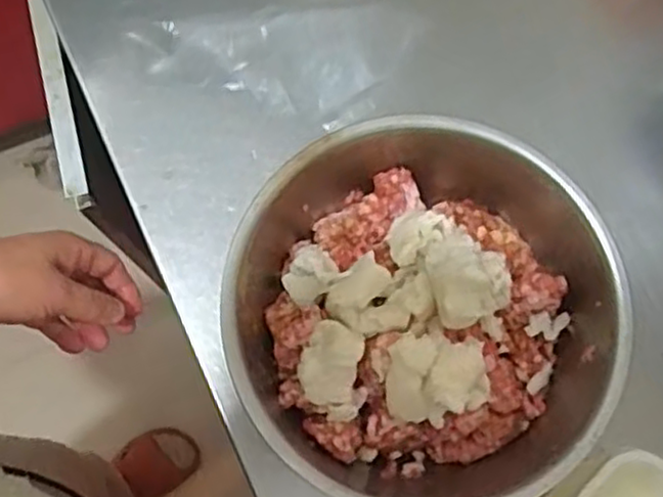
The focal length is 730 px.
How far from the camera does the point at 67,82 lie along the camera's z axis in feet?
2.06

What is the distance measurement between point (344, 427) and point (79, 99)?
35.7cm

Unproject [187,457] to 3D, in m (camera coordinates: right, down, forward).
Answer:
(-0.248, 0.361, 1.247)

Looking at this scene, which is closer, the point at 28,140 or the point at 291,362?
the point at 291,362

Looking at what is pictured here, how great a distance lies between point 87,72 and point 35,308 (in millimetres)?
261

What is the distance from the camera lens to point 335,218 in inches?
21.30

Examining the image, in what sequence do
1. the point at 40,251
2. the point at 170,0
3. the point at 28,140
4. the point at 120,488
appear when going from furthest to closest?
the point at 28,140 → the point at 120,488 → the point at 170,0 → the point at 40,251

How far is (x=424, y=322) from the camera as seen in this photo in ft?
1.57

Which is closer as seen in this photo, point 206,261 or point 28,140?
point 206,261

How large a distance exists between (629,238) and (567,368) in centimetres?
30.6

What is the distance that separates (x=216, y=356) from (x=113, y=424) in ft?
2.60

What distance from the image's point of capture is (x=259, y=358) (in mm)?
500

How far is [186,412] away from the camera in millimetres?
1257

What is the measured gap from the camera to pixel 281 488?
562 millimetres

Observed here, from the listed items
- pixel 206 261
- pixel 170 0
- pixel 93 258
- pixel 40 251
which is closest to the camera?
pixel 40 251

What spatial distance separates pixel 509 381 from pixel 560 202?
130mm

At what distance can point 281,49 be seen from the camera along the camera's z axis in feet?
1.92

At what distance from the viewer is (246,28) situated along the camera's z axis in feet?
1.89

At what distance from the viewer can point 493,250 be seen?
0.51m

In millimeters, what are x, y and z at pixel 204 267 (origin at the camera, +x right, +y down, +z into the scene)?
(-97, 14, 549)

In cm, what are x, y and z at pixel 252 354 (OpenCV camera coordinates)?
(-5.4, 7.2, 49.4)

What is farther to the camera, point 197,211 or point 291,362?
point 197,211

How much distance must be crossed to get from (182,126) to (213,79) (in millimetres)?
44
